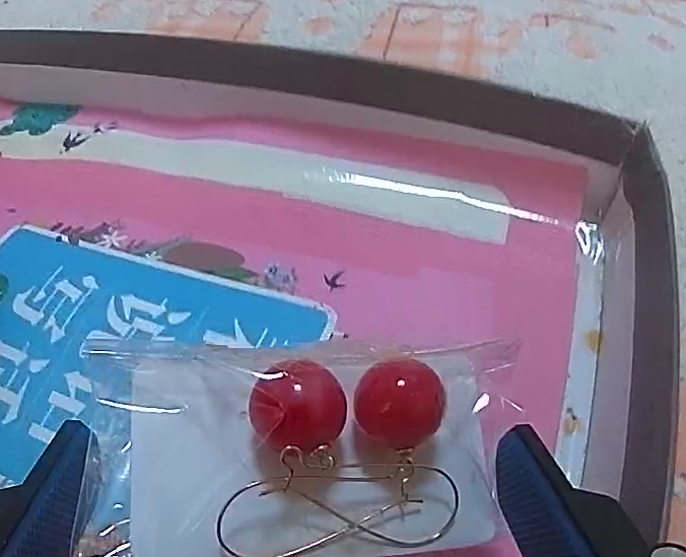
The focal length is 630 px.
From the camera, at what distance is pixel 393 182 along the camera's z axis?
212 mm

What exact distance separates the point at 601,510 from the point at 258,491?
2.23 inches

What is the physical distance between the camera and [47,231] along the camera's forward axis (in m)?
0.20

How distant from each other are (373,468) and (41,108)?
0.23 metres

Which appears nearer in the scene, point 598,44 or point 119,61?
point 119,61

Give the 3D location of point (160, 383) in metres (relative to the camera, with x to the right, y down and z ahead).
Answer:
(-0.033, 0.019, 0.111)

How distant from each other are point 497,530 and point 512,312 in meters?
0.08

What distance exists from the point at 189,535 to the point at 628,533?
0.07 metres

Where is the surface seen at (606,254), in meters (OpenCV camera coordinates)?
(0.084, -0.008, 0.185)

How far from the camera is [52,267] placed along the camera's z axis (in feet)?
0.61

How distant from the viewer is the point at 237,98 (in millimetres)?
225

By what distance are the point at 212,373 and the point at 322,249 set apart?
0.286ft

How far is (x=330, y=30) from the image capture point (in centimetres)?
28.2

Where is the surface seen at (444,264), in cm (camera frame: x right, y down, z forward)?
(3.1, -0.4, 18.9)

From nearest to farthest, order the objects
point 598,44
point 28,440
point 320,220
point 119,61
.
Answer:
point 28,440
point 320,220
point 119,61
point 598,44

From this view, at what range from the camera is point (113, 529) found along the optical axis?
0.347ft

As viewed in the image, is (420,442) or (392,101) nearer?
(420,442)

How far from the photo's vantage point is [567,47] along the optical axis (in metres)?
0.27

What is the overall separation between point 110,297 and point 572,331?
0.452 feet

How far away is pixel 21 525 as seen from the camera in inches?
3.00

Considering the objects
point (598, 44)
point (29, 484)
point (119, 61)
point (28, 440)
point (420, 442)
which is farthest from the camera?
point (598, 44)

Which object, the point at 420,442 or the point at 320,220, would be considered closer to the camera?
the point at 420,442

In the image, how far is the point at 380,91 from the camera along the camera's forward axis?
0.21 m
